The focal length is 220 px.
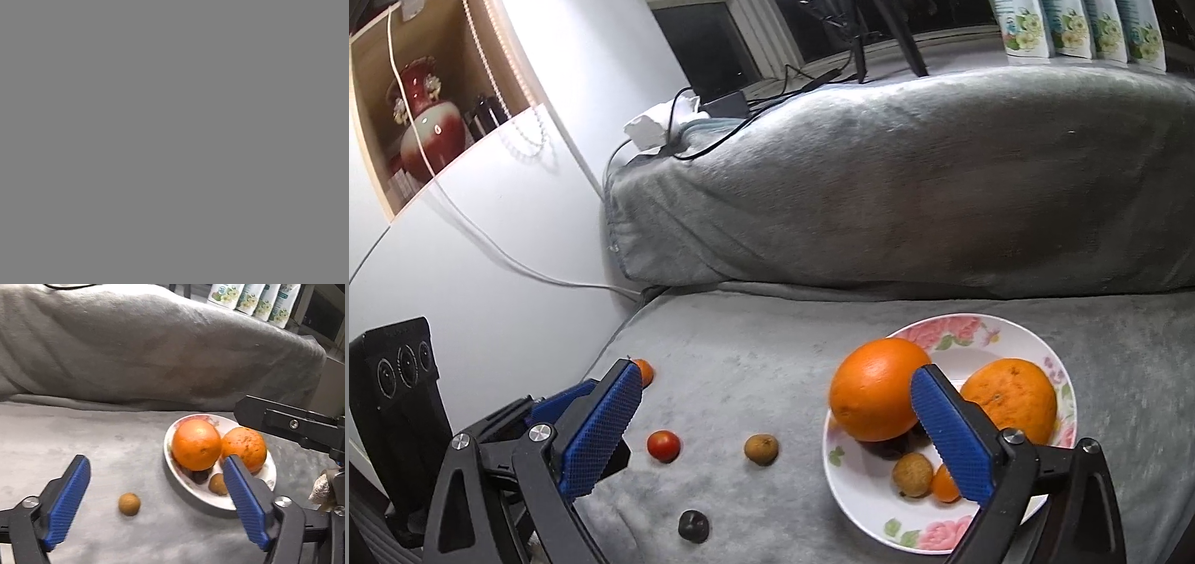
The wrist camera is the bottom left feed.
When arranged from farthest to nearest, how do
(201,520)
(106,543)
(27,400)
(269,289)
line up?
(269,289), (27,400), (201,520), (106,543)

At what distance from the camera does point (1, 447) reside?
23.3cm

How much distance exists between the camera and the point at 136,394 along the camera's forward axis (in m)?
0.360

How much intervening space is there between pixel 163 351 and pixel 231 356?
0.417 ft

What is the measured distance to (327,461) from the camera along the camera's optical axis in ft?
1.346

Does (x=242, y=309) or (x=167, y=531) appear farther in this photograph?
(x=242, y=309)

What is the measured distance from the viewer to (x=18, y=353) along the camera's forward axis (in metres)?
0.253

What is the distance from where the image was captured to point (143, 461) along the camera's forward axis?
301 millimetres

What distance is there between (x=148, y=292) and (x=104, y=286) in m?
0.064

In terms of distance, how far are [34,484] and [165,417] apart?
0.240 m

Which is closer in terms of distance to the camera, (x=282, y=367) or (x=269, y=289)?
(x=282, y=367)

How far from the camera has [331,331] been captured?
1.430 meters

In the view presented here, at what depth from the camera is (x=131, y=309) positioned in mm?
263

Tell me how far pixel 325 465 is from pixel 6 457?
58.5 centimetres

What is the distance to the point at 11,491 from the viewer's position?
0.200 metres

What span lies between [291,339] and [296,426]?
1.276 feet

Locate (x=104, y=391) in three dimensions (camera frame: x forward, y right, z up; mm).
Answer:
(338, -109, 52)

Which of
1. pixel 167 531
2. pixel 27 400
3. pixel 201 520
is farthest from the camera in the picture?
pixel 27 400

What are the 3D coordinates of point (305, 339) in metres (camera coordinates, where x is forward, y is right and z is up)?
(0.436, 0.333, 0.194)

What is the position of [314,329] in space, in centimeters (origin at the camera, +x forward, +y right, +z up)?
(134.9, 114.6, 70.1)

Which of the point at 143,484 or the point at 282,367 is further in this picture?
the point at 282,367

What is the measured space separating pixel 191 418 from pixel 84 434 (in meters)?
0.169

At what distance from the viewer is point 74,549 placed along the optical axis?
0.600 ft
